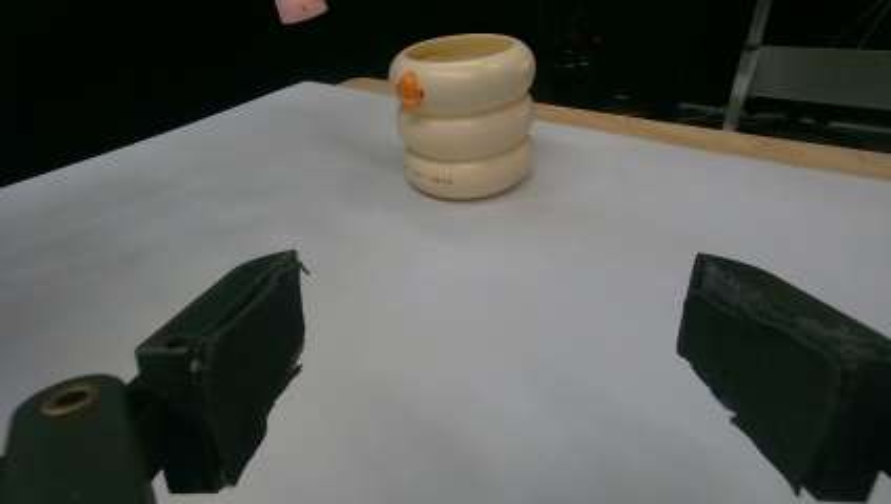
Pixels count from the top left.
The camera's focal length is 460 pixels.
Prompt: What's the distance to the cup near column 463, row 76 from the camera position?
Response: From the lens, the cup near column 463, row 76 is about 28.7 cm away.

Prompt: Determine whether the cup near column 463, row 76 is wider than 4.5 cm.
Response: Yep

